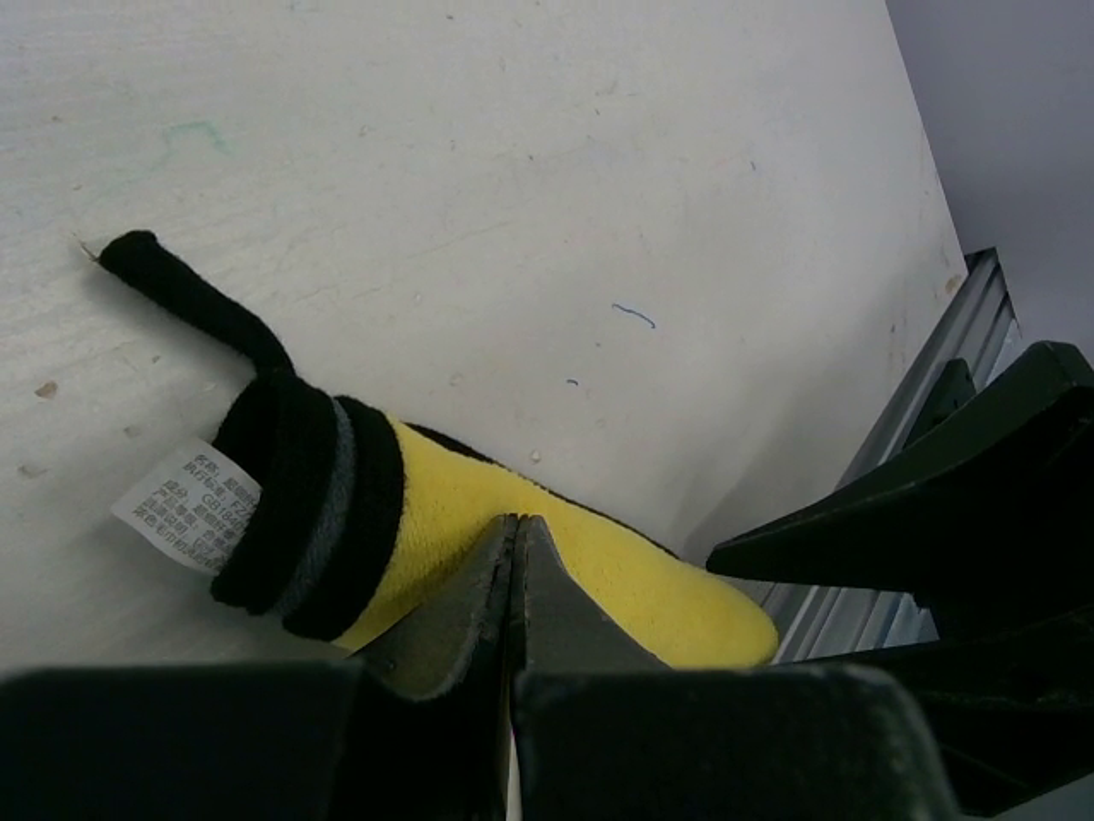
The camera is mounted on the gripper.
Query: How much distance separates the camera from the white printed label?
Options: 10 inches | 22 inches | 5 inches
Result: 5 inches
